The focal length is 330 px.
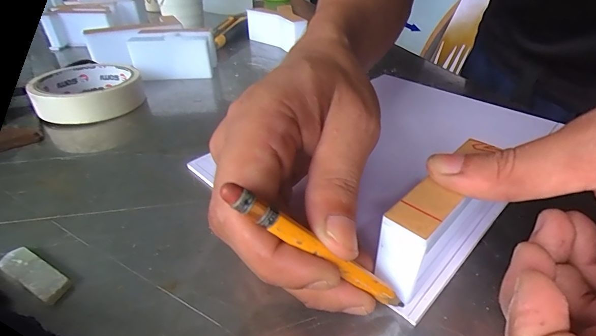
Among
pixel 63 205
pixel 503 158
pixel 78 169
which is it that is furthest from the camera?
pixel 78 169

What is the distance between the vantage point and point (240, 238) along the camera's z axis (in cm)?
10.3

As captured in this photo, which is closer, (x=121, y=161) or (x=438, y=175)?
(x=438, y=175)

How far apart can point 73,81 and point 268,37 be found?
11.41 inches

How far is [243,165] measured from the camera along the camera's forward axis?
11.0cm

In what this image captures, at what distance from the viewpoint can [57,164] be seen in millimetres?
231

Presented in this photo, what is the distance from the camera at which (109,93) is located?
0.277 m

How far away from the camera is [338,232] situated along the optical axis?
11.2 cm

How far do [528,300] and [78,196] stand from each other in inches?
9.17

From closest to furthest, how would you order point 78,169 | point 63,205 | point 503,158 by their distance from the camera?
point 503,158 < point 63,205 < point 78,169

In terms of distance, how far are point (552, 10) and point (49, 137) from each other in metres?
0.424

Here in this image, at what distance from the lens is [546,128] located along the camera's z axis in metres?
0.268

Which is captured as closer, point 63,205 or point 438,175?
point 438,175

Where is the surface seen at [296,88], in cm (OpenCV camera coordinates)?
(-0.1, -3.1, 12.8)

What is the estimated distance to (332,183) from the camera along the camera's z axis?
0.123m

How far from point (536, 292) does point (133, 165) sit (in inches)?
9.14

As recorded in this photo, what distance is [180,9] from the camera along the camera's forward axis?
48.7cm

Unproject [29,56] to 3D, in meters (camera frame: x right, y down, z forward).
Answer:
(-0.366, -0.152, 0.445)

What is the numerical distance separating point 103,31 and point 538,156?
42.6 cm

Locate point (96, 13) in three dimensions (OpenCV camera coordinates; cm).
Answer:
(-27.7, -21.3, 45.1)

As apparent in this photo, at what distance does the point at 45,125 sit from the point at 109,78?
0.275 feet

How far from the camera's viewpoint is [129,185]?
214 millimetres

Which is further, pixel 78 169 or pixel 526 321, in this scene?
pixel 78 169
